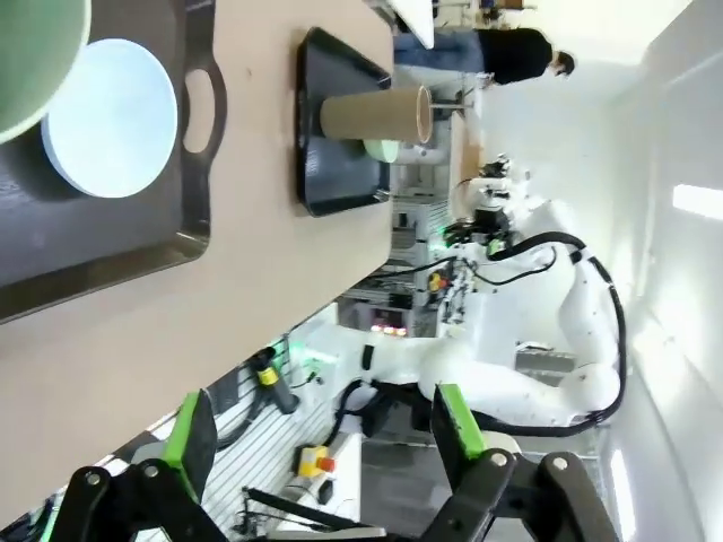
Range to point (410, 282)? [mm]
2506 millimeters.
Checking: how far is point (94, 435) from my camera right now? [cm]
29.4 centimeters.
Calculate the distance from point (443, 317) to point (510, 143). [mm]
3445 millimeters.
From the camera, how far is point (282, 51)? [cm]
49.4 centimeters.
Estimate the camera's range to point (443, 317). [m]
2.522 meters.
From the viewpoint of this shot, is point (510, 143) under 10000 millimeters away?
Yes.
